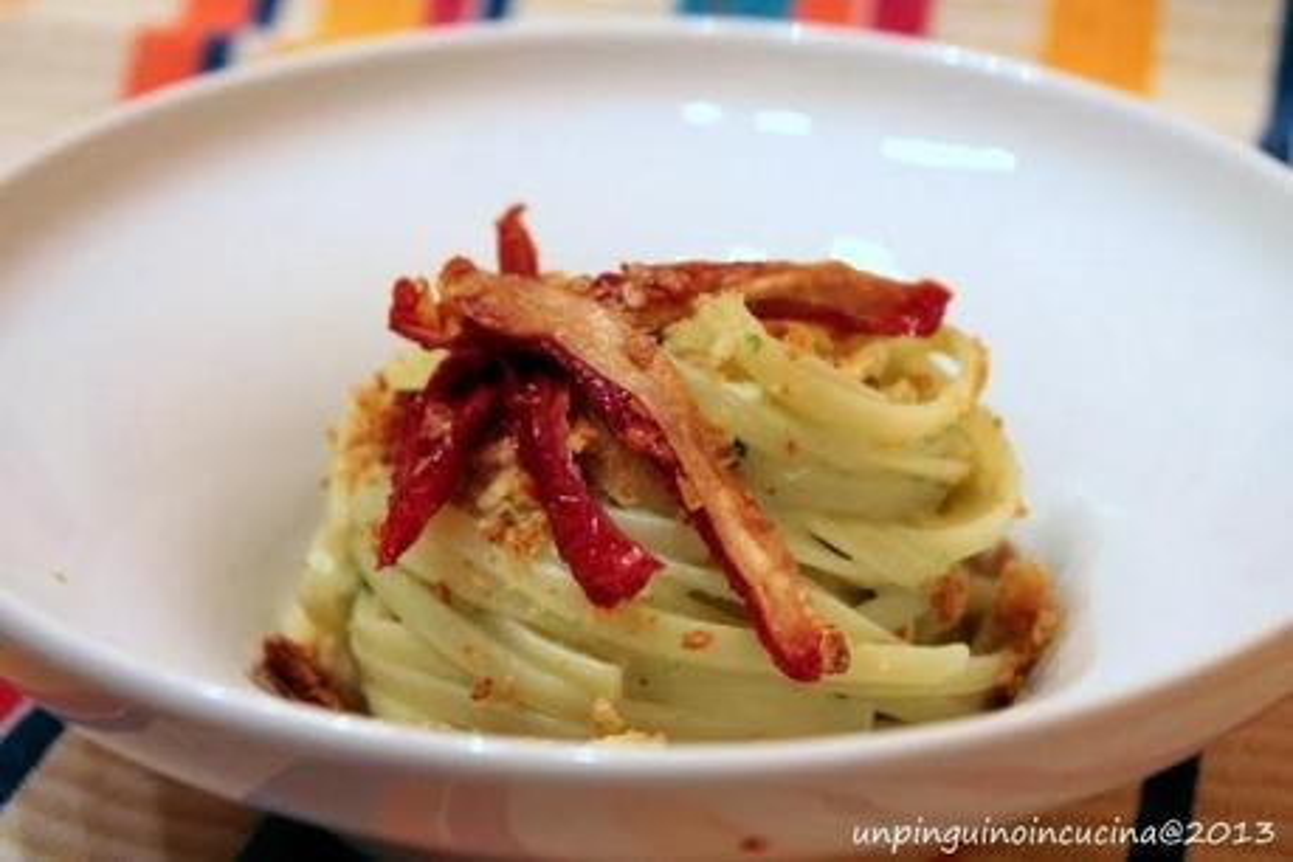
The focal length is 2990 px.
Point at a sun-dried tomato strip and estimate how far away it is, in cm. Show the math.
Position in the image: (666, 443)
Endpoints: (483, 274), (846, 666)
Apparent size = sqrt((846 - 483)**2 + (666 - 274)**2) = 534 px
Real size ~ 6.3 cm
Depth = focal length * real size / apparent size = 2990 * 6.3 / 534 = 35.3 cm
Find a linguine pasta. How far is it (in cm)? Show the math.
Position in the image: (694, 626)
Endpoints: (294, 609), (1021, 508)
Apparent size = sqrt((1021 - 294)**2 + (609 - 508)**2) = 734 px
Real size ~ 9.0 cm
Depth = focal length * real size / apparent size = 2990 * 9.0 / 734 = 36.7 cm
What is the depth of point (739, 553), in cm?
34.7
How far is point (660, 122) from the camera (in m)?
0.457
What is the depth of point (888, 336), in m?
0.385
